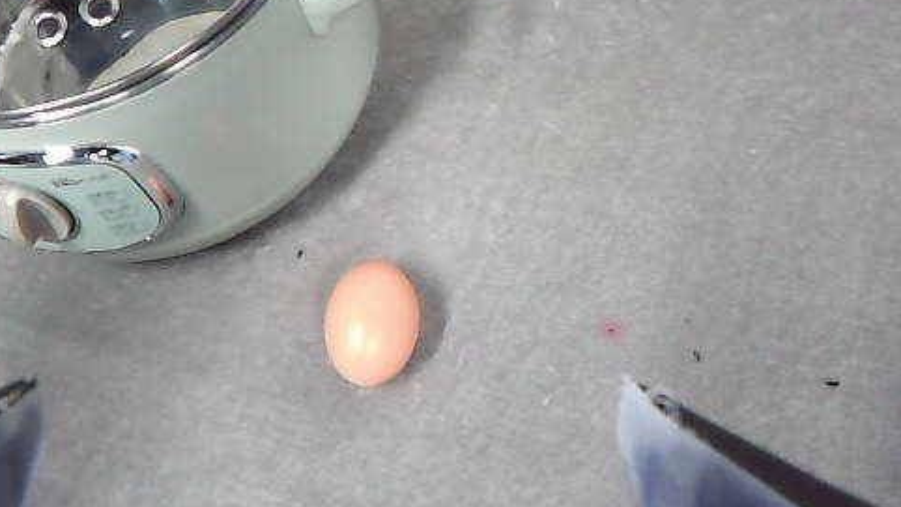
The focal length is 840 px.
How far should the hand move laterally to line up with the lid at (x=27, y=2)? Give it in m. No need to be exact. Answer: 0.18 m left.
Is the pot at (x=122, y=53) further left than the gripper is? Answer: Yep.
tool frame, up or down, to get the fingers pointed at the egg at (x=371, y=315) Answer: Down.
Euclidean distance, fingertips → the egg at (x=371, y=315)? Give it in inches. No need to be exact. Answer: About 9 in.
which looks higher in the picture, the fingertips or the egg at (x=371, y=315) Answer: The egg at (x=371, y=315).
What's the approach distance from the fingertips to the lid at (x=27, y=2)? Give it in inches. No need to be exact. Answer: About 15 in.
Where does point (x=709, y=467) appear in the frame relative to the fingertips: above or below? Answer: Below.
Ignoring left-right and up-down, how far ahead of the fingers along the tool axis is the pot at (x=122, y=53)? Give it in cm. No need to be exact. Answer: About 39 cm.
